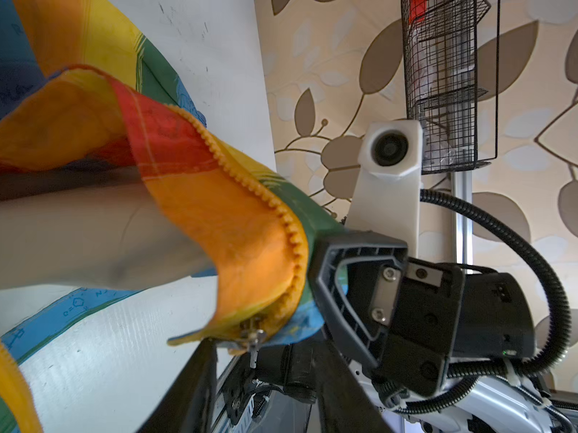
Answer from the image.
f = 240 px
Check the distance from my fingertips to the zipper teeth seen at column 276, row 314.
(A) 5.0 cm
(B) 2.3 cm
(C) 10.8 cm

B

